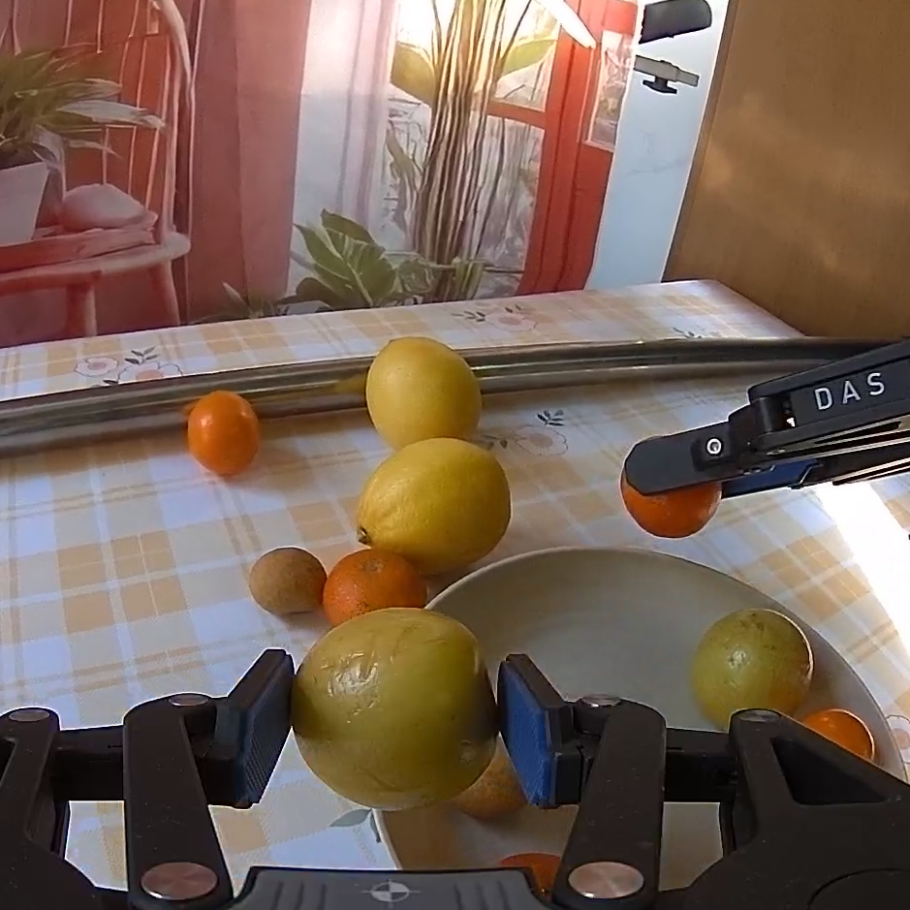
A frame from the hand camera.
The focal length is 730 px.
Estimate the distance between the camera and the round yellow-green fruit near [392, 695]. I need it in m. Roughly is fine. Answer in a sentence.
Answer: It's about 0.13 metres away.
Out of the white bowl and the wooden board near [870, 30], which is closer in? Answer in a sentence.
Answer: That's the white bowl.
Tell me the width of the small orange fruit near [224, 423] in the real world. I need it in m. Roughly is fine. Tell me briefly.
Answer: Around 0.03 metres across.
